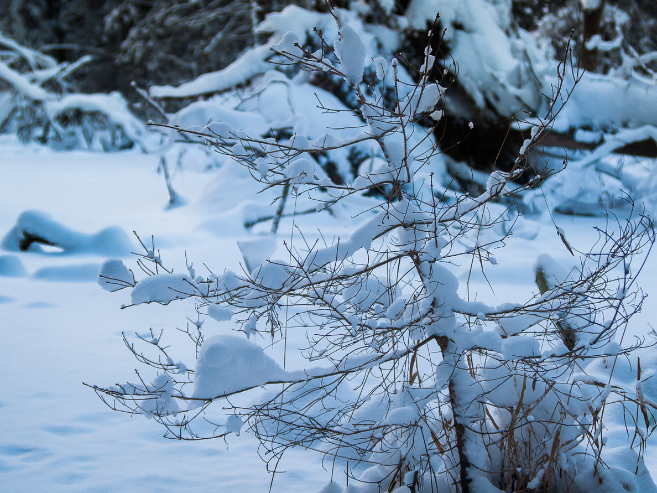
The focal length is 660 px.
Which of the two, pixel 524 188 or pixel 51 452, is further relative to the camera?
pixel 51 452

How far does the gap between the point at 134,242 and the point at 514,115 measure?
14.4 feet

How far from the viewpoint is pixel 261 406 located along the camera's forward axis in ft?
6.11

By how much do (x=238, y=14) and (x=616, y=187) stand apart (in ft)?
37.8

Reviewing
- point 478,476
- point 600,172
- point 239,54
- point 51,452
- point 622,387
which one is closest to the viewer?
point 478,476

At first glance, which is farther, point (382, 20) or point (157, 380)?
point (382, 20)

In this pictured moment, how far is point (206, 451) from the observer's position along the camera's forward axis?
2617 mm

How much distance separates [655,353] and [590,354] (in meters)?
1.33

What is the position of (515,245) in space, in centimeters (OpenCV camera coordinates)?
(170, 0, 591)

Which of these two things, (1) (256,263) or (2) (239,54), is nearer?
(1) (256,263)

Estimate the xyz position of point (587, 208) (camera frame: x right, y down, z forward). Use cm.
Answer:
(293, -43, 730)

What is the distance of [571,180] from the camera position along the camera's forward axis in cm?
698

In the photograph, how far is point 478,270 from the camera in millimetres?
5224

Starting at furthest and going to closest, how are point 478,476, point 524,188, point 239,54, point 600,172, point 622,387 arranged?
1. point 239,54
2. point 600,172
3. point 622,387
4. point 478,476
5. point 524,188

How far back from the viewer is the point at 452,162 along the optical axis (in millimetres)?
7673

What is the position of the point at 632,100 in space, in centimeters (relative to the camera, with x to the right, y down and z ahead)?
(344, -164, 730)

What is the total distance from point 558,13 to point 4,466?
1567 centimetres

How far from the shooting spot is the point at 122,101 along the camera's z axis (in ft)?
36.4

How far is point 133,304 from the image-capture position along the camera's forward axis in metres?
1.76

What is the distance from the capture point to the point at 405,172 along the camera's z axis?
191cm

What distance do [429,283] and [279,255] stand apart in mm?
3188

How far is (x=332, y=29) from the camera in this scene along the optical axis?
7.46 m

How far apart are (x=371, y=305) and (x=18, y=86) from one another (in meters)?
11.7
